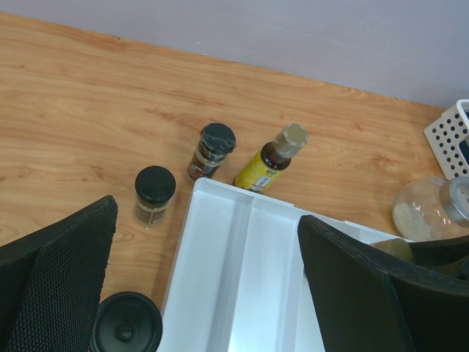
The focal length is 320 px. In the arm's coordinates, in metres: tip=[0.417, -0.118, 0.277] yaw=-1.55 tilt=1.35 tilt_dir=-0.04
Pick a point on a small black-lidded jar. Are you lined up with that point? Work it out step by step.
Small black-lidded jar: pixel (218, 138)
Spot straight below the gripper: (158, 290)
Gap right in the picture ~ 0.043 m
Gap up in the picture ~ 0.148 m
Picture right, in the arm's axes = (cos(yaw), sin(yaw)) = (cos(-1.55), sin(-1.55)) = (0.021, -1.000)
Picture up, in the arm's axes = (-sin(yaw), cos(yaw)) = (1.000, 0.021)
Move = gap right * picture right + gap up * picture up = 0.043 * (0.021, -1.000) + 0.148 * (1.000, 0.021) = (0.149, -0.040) m
Target = tip + move = (0.417, -0.118) + (0.149, -0.040) = (0.566, -0.158) m
Distance to move = sqrt(0.149**2 + (-0.040)**2) = 0.154 m
Lined up (within 0.02 m)? 0.154 >= 0.02, so no
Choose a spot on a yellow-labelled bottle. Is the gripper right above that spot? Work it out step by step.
Yellow-labelled bottle: pixel (269, 163)
Spot straight below the gripper: (158, 290)
Gap right in the picture ~ 0.103 m
Gap up in the picture ~ 0.128 m
Picture right, in the arm's axes = (cos(yaw), sin(yaw)) = (cos(-1.55), sin(-1.55)) = (0.021, -1.000)
Picture up, in the arm's axes = (-sin(yaw), cos(yaw)) = (1.000, 0.021)
Move = gap right * picture right + gap up * picture up = 0.103 * (0.021, -1.000) + 0.128 * (1.000, 0.021) = (0.130, -0.100) m
Target = tip + move = (0.417, -0.118) + (0.130, -0.100) = (0.547, -0.218) m
Distance to move = sqrt(0.130**2 + (-0.100)**2) = 0.164 m
Lined up (within 0.02 m)? 0.164 >= 0.02, so no
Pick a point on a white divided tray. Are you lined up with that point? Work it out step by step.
White divided tray: pixel (237, 304)
Spot straight below the gripper: (158, 290)
Gap right in the picture ~ 0.097 m
Gap up in the picture ~ -0.013 m
Picture right, in the arm's axes = (cos(yaw), sin(yaw)) = (cos(-1.55), sin(-1.55)) = (0.021, -1.000)
Picture up, in the arm's axes = (-sin(yaw), cos(yaw)) = (1.000, 0.021)
Move = gap right * picture right + gap up * picture up = 0.097 * (0.021, -1.000) + (-0.013) * (1.000, 0.021) = (-0.011, -0.097) m
Target = tip + move = (0.417, -0.118) + (-0.011, -0.097) = (0.406, -0.215) m
Distance to move = sqrt((-0.011)**2 + (-0.097)**2) = 0.098 m
Lined up (within 0.02 m)? 0.098 >= 0.02, so no
